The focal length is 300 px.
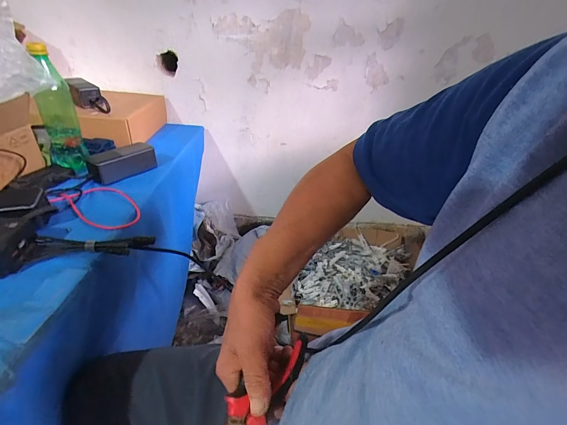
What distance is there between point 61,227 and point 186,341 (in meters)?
0.66

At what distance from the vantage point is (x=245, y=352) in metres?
0.29

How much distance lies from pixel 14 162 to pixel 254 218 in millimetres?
717

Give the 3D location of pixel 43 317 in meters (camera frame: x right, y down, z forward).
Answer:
(-0.278, 0.122, 0.352)

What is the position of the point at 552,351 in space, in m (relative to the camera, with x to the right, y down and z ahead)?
(0.136, 0.071, 0.153)

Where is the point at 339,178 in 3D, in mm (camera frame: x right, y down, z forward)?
(69, -43, 376)

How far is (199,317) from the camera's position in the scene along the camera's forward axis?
1.00 m

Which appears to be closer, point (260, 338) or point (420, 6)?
point (260, 338)

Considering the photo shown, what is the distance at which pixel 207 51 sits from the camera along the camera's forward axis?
85.8 centimetres

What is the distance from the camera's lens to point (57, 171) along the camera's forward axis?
62.2 centimetres

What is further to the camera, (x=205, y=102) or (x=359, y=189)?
(x=205, y=102)

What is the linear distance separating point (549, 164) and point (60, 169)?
769 mm

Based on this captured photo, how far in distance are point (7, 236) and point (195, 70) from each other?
661 millimetres

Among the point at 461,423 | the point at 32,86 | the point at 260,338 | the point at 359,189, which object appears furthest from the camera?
the point at 32,86

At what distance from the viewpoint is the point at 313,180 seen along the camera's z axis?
380 millimetres

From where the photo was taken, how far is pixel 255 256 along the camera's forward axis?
13.36 inches

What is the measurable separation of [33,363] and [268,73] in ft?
2.69

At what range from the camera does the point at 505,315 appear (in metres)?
0.18

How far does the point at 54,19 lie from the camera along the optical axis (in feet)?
2.69

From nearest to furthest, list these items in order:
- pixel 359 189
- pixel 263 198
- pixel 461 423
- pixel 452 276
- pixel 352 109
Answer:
1. pixel 461 423
2. pixel 452 276
3. pixel 359 189
4. pixel 352 109
5. pixel 263 198

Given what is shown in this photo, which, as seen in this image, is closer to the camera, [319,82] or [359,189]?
[359,189]

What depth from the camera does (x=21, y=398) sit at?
325mm

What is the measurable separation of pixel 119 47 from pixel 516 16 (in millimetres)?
1080
